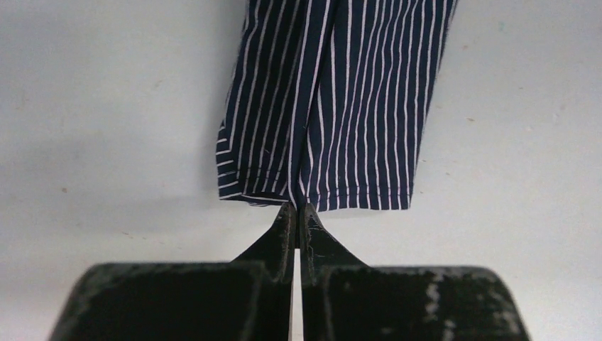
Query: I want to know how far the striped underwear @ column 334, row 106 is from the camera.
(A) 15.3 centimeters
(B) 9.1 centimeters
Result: A
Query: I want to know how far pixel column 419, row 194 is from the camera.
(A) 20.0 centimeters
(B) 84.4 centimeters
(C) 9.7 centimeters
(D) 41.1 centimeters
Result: A
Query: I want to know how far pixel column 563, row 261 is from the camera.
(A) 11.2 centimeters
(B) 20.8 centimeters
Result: B
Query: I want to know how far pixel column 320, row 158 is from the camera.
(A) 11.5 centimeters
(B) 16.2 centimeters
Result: B
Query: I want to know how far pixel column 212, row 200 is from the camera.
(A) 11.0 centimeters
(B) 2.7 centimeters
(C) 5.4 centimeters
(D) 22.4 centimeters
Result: D
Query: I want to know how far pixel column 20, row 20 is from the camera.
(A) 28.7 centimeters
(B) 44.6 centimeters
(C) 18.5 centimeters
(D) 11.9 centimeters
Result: C
